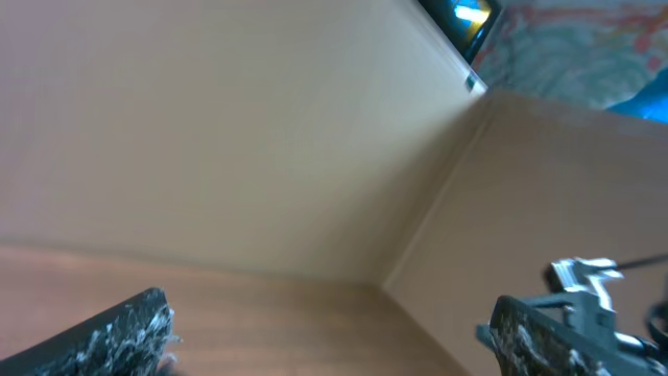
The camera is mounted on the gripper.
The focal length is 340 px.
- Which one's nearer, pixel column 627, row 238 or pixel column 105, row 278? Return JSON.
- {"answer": "pixel column 105, row 278"}
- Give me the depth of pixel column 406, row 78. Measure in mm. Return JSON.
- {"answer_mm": 876}
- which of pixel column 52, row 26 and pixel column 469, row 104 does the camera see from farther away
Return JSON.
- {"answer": "pixel column 469, row 104"}
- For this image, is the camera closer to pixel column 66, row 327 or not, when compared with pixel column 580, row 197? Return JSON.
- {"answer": true}
